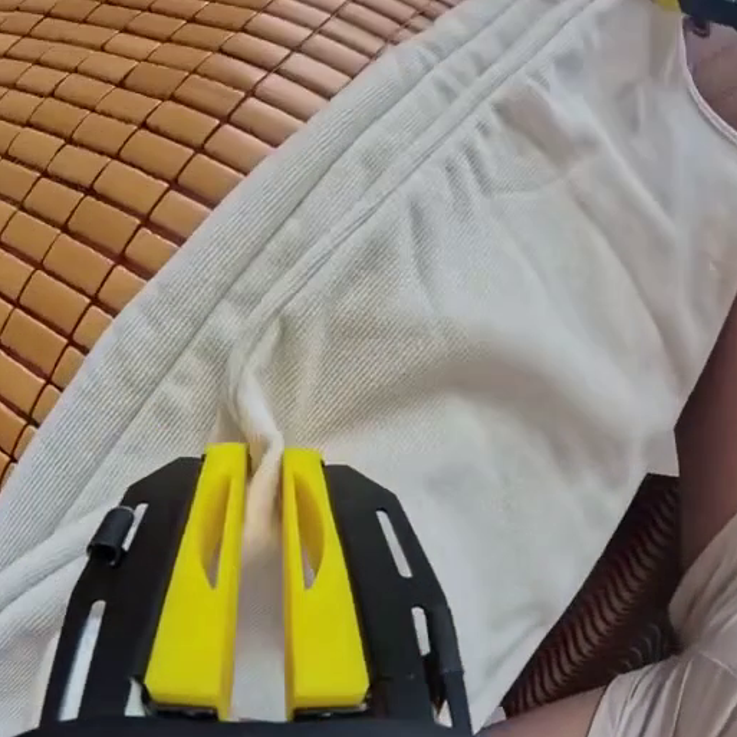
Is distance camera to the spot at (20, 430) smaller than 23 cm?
yes

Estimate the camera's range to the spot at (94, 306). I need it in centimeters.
15.8 cm

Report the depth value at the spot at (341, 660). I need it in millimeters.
58 mm

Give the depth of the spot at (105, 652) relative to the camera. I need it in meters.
0.047 m

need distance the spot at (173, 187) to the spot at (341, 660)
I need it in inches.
7.9 in

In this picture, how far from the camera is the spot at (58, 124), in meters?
0.163 m

